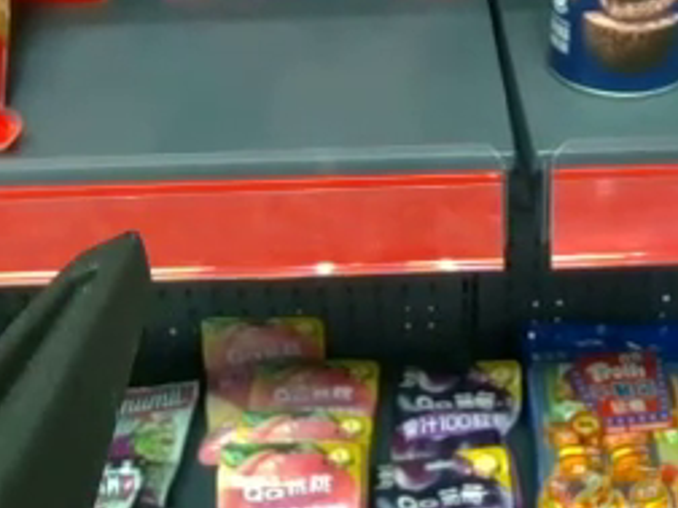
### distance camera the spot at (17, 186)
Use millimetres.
372 mm

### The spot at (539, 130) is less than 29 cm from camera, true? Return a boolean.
false

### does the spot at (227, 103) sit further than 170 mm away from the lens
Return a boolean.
true

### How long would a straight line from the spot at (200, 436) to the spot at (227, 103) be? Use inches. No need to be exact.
17 in

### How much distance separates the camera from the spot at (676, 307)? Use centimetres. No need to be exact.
77 cm

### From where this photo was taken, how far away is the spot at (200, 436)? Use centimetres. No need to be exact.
77 cm

